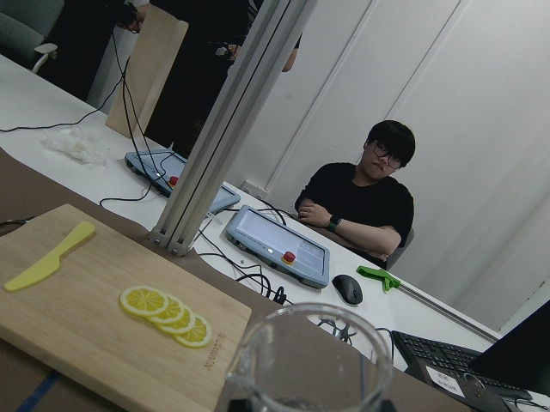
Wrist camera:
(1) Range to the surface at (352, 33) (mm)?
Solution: roughly 2268 millimeters
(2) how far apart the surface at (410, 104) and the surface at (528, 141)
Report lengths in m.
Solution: roughly 0.721 meters
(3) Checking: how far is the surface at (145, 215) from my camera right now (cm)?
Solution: roughly 92.8 centimeters
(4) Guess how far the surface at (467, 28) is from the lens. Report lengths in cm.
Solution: roughly 219.8 centimeters
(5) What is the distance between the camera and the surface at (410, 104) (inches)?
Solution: roughly 92.7 inches
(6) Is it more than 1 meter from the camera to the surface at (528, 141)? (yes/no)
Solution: yes
